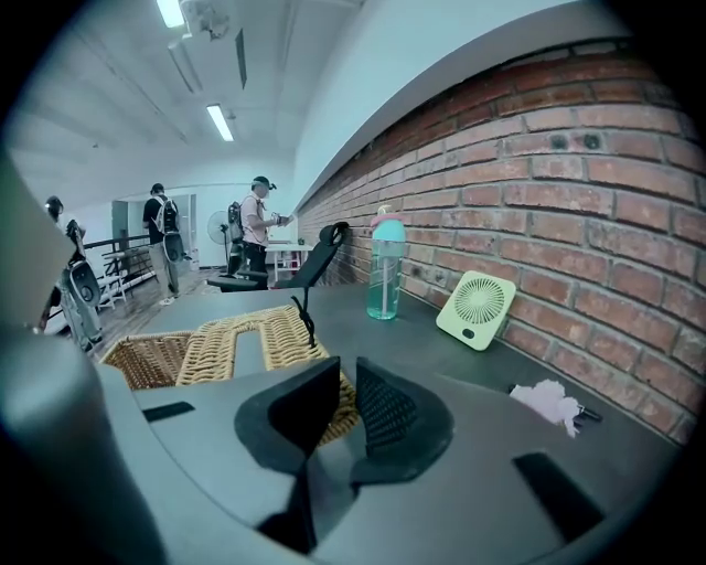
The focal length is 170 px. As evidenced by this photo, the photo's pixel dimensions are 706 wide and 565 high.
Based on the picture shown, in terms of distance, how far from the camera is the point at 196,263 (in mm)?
3576

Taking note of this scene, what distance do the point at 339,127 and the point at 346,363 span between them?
118.0 centimetres

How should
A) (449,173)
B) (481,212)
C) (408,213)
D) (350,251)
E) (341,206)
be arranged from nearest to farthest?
(481,212), (449,173), (408,213), (350,251), (341,206)

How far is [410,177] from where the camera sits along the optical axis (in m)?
0.550

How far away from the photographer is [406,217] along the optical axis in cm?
59.9

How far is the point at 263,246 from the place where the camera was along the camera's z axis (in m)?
1.869

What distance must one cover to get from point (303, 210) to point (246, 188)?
6.727 feet

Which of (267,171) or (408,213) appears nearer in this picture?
(408,213)

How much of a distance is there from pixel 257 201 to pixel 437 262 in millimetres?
1976

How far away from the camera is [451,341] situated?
31.8cm

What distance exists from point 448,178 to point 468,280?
307 mm

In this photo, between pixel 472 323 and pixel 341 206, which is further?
pixel 341 206

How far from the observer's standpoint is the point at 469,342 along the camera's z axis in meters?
0.293

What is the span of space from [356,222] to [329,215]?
0.633 meters

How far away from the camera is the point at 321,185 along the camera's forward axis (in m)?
1.606

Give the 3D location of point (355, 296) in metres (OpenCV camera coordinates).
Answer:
(0.016, 0.061, 0.558)

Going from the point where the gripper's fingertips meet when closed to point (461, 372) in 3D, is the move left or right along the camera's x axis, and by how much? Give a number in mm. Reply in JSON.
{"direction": "right", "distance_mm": 195}

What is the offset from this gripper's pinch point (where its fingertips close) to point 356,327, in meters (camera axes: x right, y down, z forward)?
(0.021, 0.059, 0.266)

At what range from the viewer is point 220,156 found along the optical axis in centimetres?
299.6

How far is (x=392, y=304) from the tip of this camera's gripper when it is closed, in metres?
0.321

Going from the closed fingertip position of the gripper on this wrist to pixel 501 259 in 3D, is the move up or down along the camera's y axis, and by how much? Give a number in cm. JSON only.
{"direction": "up", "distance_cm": 9.5}

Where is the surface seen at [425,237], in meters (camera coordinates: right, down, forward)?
(0.248, -0.135, 0.523)

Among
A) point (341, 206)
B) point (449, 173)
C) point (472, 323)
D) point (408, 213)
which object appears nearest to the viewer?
point (472, 323)

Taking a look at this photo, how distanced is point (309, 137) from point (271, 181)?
2533mm

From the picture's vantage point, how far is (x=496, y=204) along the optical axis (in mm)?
301

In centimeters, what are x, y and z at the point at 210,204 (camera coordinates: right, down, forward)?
(-357.2, -187.0, 330.9)

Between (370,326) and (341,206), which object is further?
(341,206)
